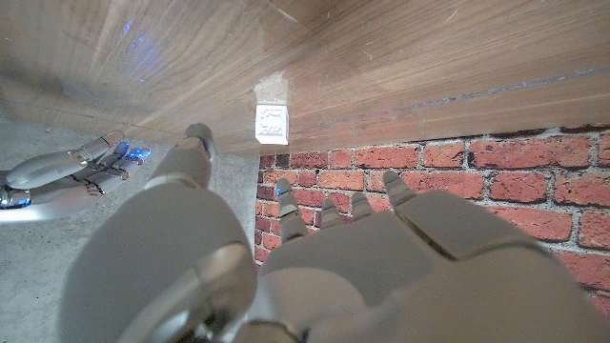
What depth would a depth sensor at the camera report for point (103, 122), in inches?
20.4 inches
How far away from the viewer does point (539, 234) sit, in inches?
17.0 inches
Estimate the real-world distance between point (477, 200) and point (453, 135). Report lengths in inches.
5.9 inches
What's the camera depth reading for point (477, 200), in inches?
19.5 inches
Which is closer to the camera if you compare point (172, 46) and point (514, 196)?
point (172, 46)
